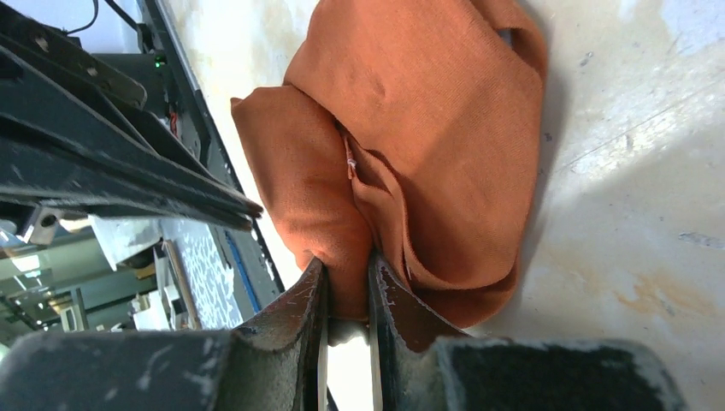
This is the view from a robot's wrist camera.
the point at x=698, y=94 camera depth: 6.3 cm
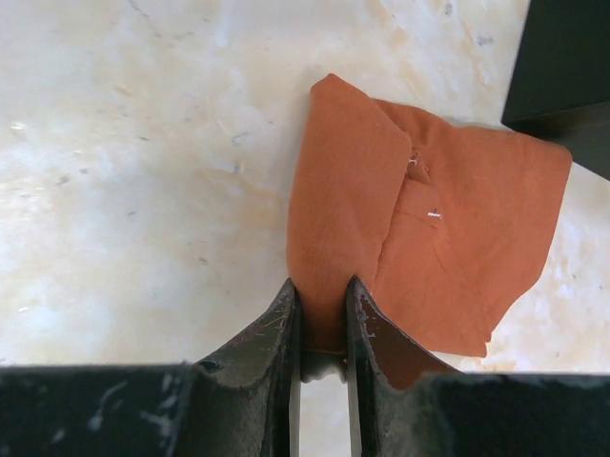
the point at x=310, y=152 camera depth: 15.1 cm
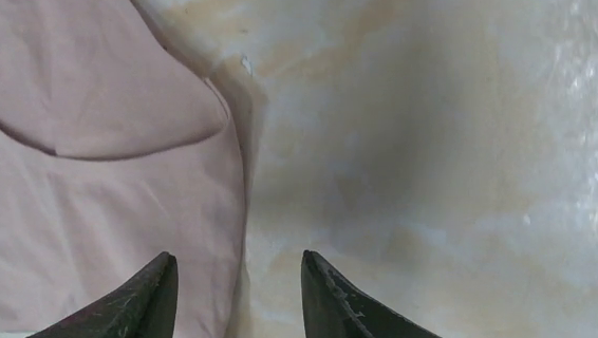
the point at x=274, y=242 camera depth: 16.4 cm
